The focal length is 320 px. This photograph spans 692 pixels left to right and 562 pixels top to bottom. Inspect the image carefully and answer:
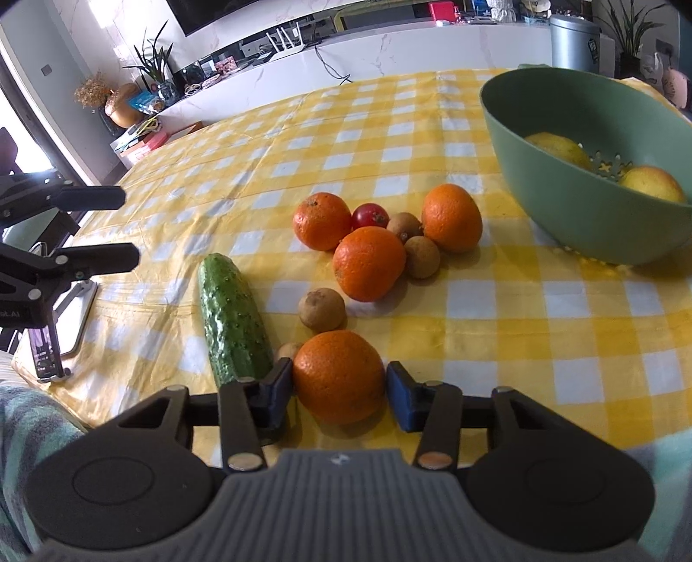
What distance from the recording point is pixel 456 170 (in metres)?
0.261

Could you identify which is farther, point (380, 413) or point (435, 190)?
point (435, 190)

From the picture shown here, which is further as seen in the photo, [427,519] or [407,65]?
[407,65]

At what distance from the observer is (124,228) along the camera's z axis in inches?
16.72

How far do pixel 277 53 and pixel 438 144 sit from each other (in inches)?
69.67

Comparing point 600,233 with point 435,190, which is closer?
point 600,233

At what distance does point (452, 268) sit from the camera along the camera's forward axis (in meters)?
0.205

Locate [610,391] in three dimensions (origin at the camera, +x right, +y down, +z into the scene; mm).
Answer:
(147, 54, 125)

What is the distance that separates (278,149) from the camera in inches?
15.33

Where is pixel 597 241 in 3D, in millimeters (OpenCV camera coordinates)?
(149, -30, 144)

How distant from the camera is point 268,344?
197mm

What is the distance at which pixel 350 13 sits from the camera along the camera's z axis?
134.8cm

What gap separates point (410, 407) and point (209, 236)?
0.926 feet

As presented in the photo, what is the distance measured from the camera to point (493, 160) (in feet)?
0.848

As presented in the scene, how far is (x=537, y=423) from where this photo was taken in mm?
70

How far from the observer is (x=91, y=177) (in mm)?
2022

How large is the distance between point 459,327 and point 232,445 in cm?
15.0

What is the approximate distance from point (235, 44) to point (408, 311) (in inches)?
88.06

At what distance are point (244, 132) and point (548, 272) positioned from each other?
0.493 metres

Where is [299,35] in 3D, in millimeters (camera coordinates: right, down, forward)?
(-242, -1480, 1426)

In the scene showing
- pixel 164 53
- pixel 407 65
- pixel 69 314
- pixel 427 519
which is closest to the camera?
pixel 427 519

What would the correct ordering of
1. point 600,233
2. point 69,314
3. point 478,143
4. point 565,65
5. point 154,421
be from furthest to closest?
point 565,65
point 69,314
point 478,143
point 600,233
point 154,421

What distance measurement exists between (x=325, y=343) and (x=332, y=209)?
0.123 meters
